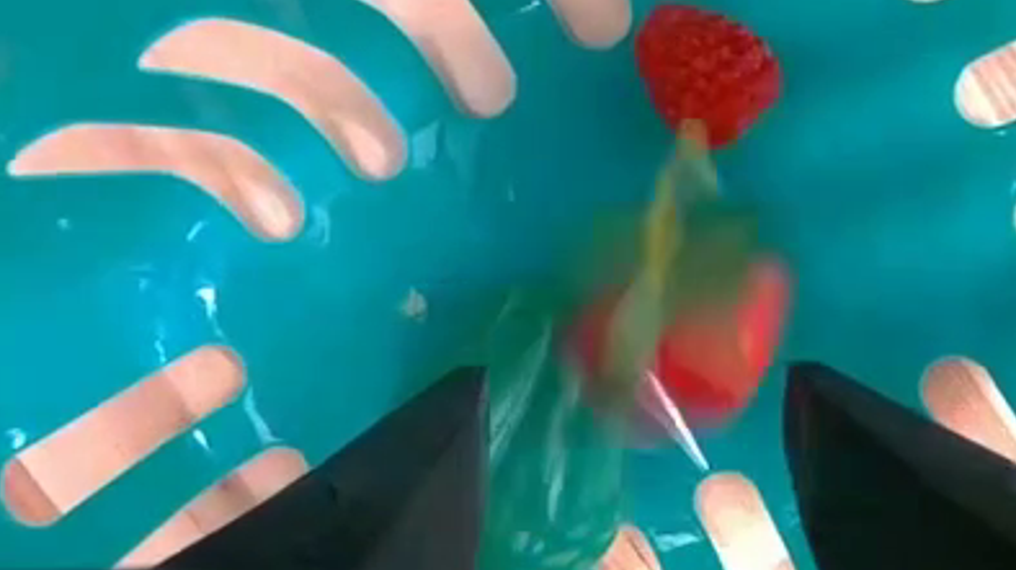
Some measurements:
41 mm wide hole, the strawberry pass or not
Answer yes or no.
Yes

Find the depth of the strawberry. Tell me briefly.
153 mm or so.

